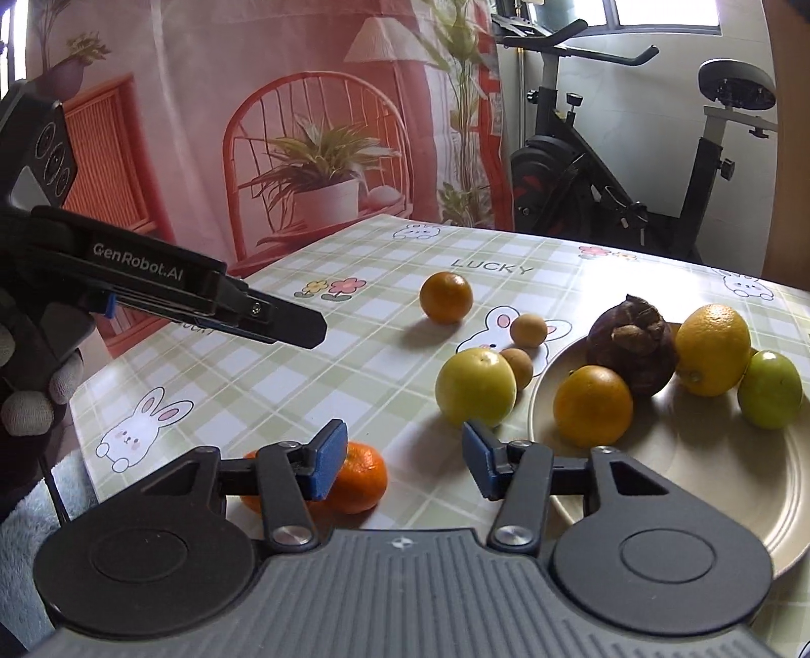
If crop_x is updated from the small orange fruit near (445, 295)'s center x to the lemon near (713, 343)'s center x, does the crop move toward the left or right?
right
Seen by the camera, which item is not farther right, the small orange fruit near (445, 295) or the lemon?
the small orange fruit
